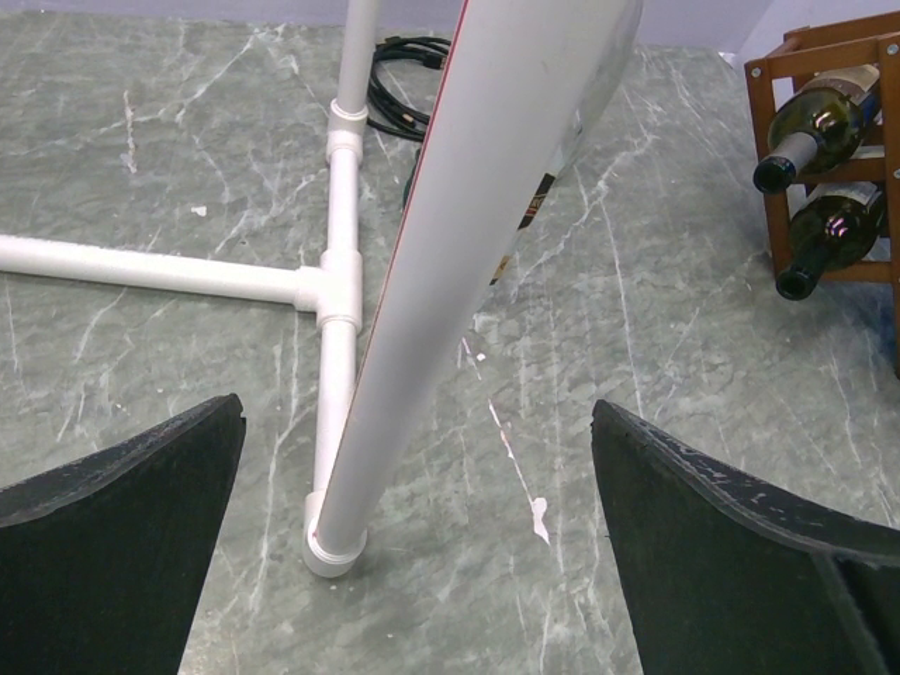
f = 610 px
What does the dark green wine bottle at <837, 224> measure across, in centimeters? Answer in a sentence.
The real width of the dark green wine bottle at <837, 224> is roughly 6.9 centimeters.
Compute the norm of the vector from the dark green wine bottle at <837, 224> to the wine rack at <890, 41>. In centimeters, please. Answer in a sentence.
Measured point to point, the dark green wine bottle at <837, 224> and the wine rack at <890, 41> are 15.4 centimeters apart.
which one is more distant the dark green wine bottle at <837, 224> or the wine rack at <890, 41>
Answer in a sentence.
As for the dark green wine bottle at <837, 224> and the wine rack at <890, 41>, the farther away is the dark green wine bottle.
